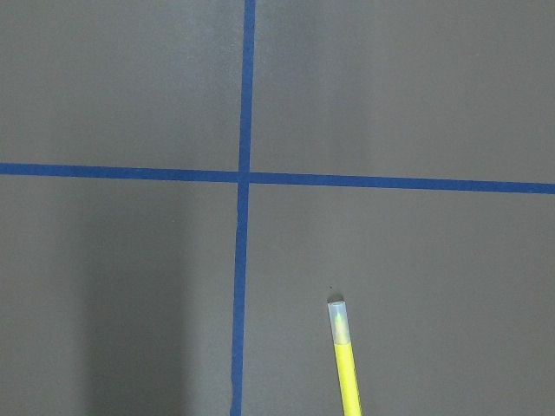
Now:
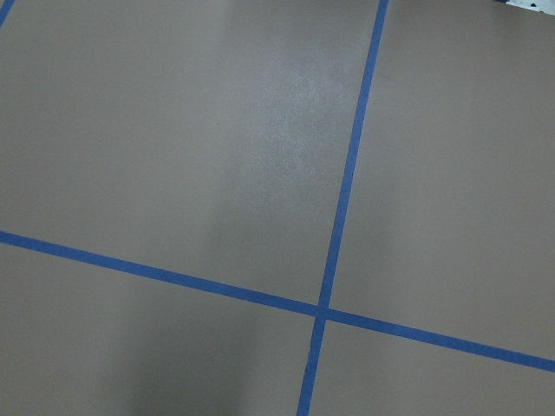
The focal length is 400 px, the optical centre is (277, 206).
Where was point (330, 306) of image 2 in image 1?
[251, 170]
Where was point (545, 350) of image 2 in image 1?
[465, 172]
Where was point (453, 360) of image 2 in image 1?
[378, 197]
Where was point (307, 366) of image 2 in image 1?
[238, 229]
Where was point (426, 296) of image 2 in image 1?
[345, 142]
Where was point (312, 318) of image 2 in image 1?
[235, 184]
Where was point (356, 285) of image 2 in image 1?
[275, 144]
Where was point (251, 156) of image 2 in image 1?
[140, 27]
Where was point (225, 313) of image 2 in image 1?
[147, 196]
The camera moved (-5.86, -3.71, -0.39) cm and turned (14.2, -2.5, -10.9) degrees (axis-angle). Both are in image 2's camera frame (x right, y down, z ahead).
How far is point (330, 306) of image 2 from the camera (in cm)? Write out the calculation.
In image 1: (251, 170)
Lens distortion: small
Without the rotation = (251, 170) rotated by (-14.2, 2.5, 10.9) degrees = (266, 266)
Shift in x = 266 - 330 = -64 px
Pixels from centre = 266 - 277 = -11 px
Depth = (focal length * move right - pixels from centre * move ahead) / shift = (400 * (-5.86) - (-11) * (-0.39)) / (-64) = (-2344 - 4.29) / (-64) = -2348.29 / (-64) = 36.7 cm
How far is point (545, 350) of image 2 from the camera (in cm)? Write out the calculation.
In image 1: (465, 172)
Lens distortion: small
Without the rotation = (465, 172) rotated by (-14.2, 2.5, 10.9) degrees = (485, 311)
Shift in x = 485 - 545 = -60 px
Pixels from centre = 485 - 277 = 208 px
Depth = (focal length * move right - pixels from centre * move ahead) / shift = (400 * (-5.86) - 208 * (-0.39)) / (-60) = (-2344 - (-81.12)) / (-60) = -2262.88 / (-60) = 37.7 cm
